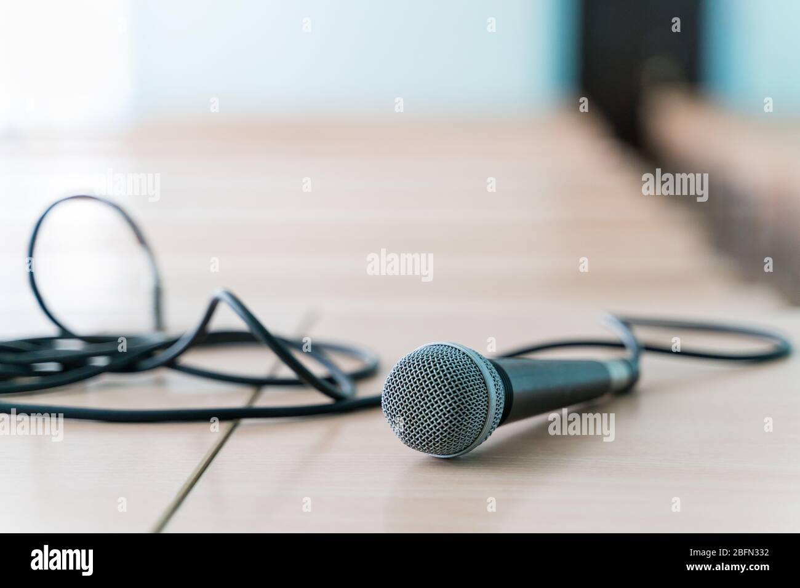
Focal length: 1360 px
What's the depth to the silver mesh grille, in cm? A rough figure will do. Digits only.
61

Planning a pinch grasp on the silver mesh grille: how wide is it, in cm? A rough figure will do. Digits only.
5

distance from the microphone at (484, 393) to the microphone handle at (557, 383), in cm? A rough figure will do. Digits only.
8

